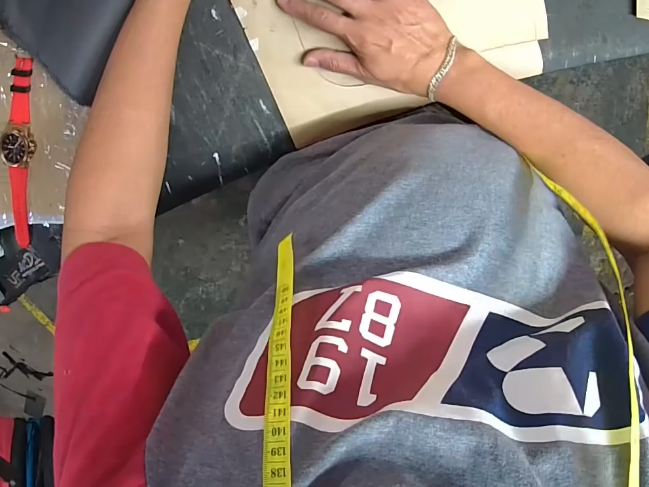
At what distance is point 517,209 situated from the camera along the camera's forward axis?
26.0 cm

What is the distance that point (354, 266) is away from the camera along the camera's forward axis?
0.858ft

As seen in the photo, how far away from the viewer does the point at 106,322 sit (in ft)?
0.705

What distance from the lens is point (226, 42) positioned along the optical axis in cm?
34.8

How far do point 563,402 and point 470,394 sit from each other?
0.169ft

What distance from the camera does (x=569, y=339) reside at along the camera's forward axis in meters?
0.196

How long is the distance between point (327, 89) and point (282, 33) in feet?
0.243

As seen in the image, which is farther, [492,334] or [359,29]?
[359,29]

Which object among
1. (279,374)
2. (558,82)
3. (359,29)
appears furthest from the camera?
(558,82)

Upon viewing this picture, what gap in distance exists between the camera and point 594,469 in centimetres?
13.5

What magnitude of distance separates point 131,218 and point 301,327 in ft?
0.526

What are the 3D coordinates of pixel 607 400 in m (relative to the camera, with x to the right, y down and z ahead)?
(0.150, 0.082, 0.164)

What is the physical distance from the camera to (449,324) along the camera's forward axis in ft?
0.751

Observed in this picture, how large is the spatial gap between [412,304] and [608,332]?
0.418ft

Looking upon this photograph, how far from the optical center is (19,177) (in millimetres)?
382

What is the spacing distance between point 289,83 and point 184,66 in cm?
10.8

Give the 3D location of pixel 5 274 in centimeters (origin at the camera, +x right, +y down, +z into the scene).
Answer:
(-50.1, 3.7, 48.4)

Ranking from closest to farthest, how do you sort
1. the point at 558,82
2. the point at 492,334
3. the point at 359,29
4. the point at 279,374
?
the point at 279,374 → the point at 492,334 → the point at 359,29 → the point at 558,82

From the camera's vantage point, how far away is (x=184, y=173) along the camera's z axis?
1.390ft

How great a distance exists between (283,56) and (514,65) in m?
0.250

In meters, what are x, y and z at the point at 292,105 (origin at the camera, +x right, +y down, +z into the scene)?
(-0.033, -0.140, 0.393)

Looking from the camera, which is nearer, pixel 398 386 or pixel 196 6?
pixel 398 386

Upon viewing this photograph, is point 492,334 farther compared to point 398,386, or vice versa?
point 492,334
